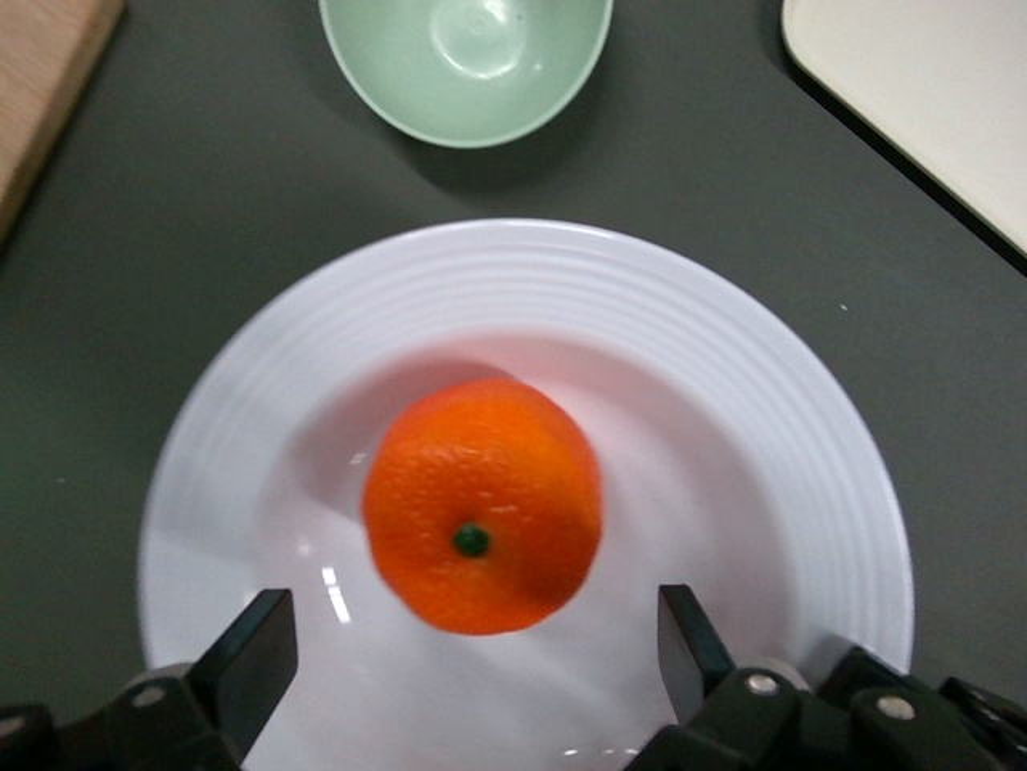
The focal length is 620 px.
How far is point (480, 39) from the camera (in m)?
0.33
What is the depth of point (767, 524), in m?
0.19
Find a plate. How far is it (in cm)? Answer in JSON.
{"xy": [755, 416], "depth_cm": 18.5}
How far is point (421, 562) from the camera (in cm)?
16.8
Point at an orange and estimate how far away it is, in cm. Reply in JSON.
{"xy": [480, 508], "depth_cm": 16.3}
